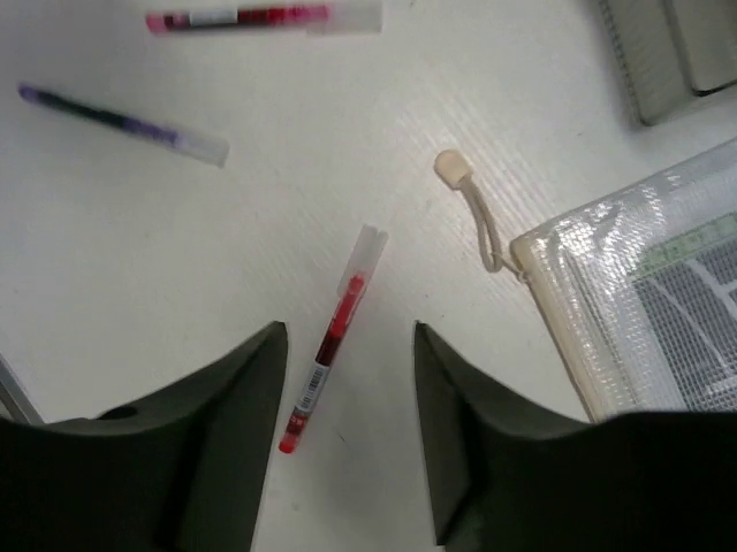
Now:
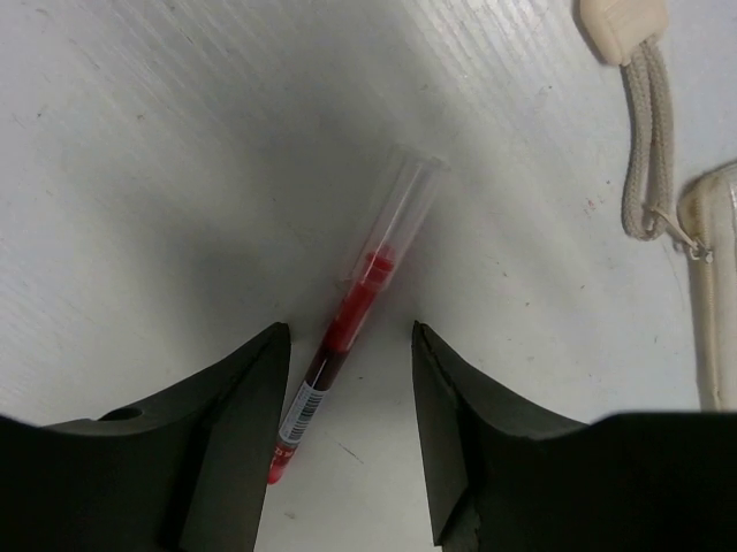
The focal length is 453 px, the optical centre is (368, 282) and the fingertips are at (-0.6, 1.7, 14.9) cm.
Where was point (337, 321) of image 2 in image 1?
[335, 316]
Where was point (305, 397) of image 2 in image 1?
[313, 370]
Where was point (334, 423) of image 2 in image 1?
[330, 404]
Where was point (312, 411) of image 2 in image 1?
[317, 382]
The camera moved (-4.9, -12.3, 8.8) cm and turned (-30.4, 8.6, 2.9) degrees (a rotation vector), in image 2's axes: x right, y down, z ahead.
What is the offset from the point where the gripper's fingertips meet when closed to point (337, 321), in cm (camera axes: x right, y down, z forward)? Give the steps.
Same point in image 1: (335, 316)
Lens distortion: small
Corrected for the turn = (335, 316) rotated by (30.4, -8.6, -2.9) degrees = (251, 61)
Shift in y = 61 − 321 = -260 px
Pixels from centre = 61 − 282 = -221 px
Depth = (focal length × move down − pixels from centre × move ahead) ÷ shift = (453 × (-12.3) − (-221) × 8.8) ÷ (-260) = (-5571.9 − (-1944.8)) ÷ (-260) = -3627.1 ÷ (-260) = 14.0 cm
Right of the camera = (x − centre x) × depth ÷ focal length = (337 − 368) × 14.0 ÷ 453 = -1.0 cm
Down from the camera = (y − centre y) × depth ÷ focal length = (321 − 282) × 14.0 ÷ 453 = 1.2 cm
From the fingertips = (right, down, depth) − fingertips = (-1.0, 1.2, 14.0) − (-0.6, 1.7, 14.9) = (-0.4, -0.5, -0.9) cm
Between the fingers? maybe
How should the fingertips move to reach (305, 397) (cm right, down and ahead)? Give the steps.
Same point in image 1: (313, 370)
Lens distortion: small
Corrected for the turn = (313, 370) rotated by (30.4, -8.6, -2.9) degrees = (235, 126)
Shift in y = 126 − 397 = -271 px
Pixels from centre = 126 − 282 = -156 px
Depth = (focal length × move down − pixels from centre × move ahead) ÷ shift = (453 × (-12.3) − (-156) × 8.8) ÷ (-271) = (-5571.9 − (-1372.8)) ÷ (-271) = -4199.1 ÷ (-271) = 15.5 cm
Right of the camera = (x − centre x) × depth ÷ focal length = (305 − 368) × 15.5 ÷ 453 = -2.2 cm
Down from the camera = (y − centre y) × depth ÷ focal length = (397 − 282) × 15.5 ÷ 453 = 3.9 cm
From the fingertips = (right, down, depth) − fingertips = (-2.2, 3.9, 15.5) − (-0.6, 1.7, 14.9) = (-1.6, 2.2, 0.6) cm
Between the fingers? no
